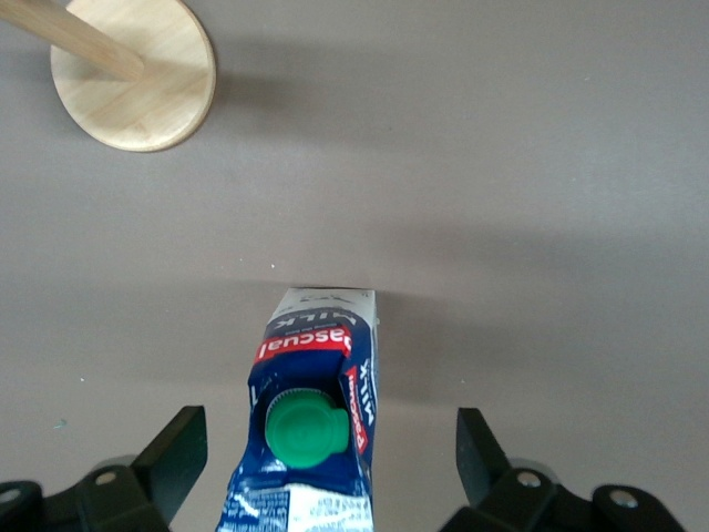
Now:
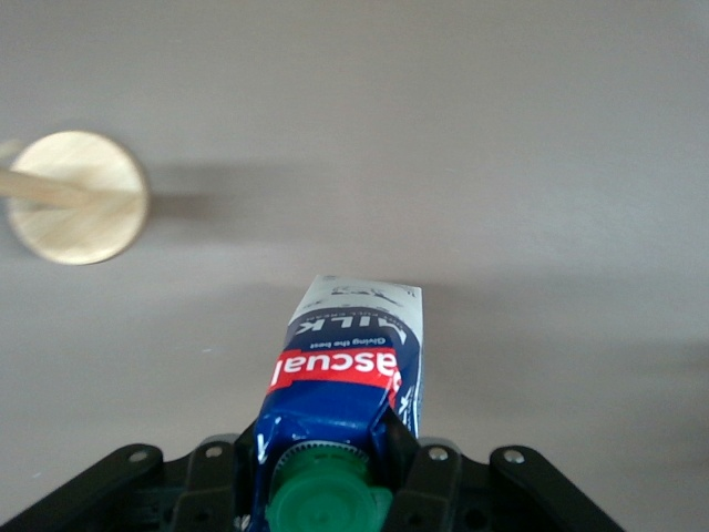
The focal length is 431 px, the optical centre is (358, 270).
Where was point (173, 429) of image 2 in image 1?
[226, 344]
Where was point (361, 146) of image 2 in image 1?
[474, 38]
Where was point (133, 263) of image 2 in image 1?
[194, 154]
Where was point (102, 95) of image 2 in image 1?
out of view
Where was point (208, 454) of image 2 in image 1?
on the gripper
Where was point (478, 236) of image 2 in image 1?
[595, 163]
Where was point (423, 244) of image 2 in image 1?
[530, 166]
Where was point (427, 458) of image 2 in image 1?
on the gripper
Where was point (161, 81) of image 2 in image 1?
out of view
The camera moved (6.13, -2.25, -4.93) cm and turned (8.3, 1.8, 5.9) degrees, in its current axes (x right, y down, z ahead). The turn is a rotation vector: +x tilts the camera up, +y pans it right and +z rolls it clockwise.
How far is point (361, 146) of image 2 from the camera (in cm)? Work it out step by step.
Same point in image 1: (474, 38)
Lens distortion: small
Corrected for the turn = (474, 38) rotated by (-8.3, -1.8, -5.9) degrees = (433, 105)
Disparity in x = 433 - 361 = 72 px
Pixels from centre = 433 - 358 = 75 px
Depth = (focal length * move right - pixels from centre * move ahead) / disparity = (431 * 6.13 - 75 * (-4.93)) / 72 = (2642.03 - (-369.75)) / 72 = 3011.78 / 72 = 41.8 cm
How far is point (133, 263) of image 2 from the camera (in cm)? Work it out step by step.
Same point in image 1: (194, 154)
Lens distortion: small
Corrected for the turn = (194, 154) rotated by (-8.3, -1.8, -5.9) degrees = (175, 235)
Disparity in x = 175 - 133 = 42 px
Pixels from centre = 175 - 358 = -183 px
Depth = (focal length * move right - pixels from centre * move ahead) / disparity = (431 * 6.13 - (-183) * (-4.93)) / 42 = (2642.03 - 902.19) / 42 = 1739.84 / 42 = 41.4 cm
